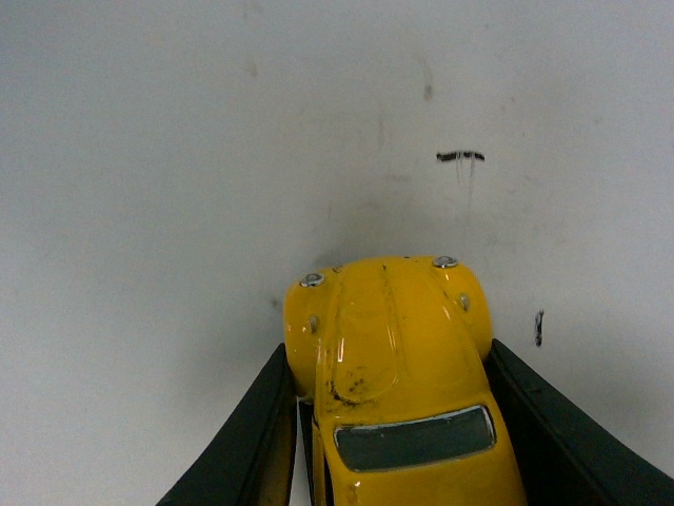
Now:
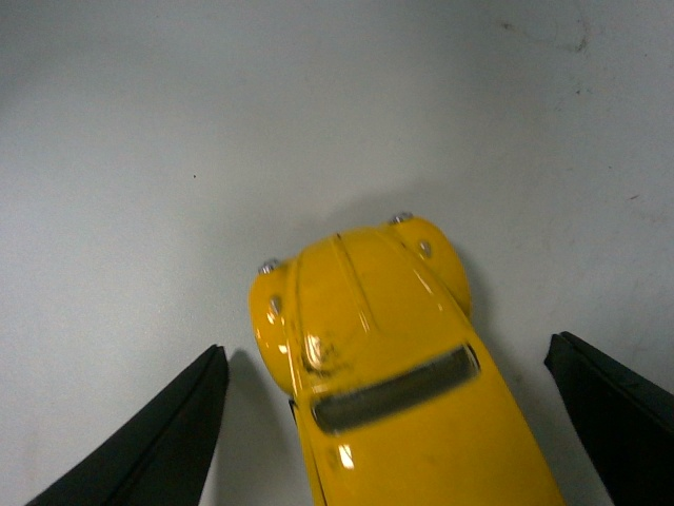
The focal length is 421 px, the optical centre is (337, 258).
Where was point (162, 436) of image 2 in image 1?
on the gripper
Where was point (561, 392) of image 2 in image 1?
on the gripper
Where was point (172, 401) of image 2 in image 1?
on the gripper
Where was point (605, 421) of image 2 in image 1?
on the gripper
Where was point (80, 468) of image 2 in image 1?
on the gripper
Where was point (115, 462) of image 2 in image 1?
on the gripper
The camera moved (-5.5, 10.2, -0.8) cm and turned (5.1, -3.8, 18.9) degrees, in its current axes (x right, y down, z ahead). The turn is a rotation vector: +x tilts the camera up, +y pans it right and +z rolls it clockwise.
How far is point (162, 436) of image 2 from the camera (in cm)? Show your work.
Same point in image 1: it moves with the camera, so can't triangulate
Depth ≈ 7.0 cm
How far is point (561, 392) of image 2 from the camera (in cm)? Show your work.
Same point in image 1: it moves with the camera, so can't triangulate
Depth ≈ 9.4 cm
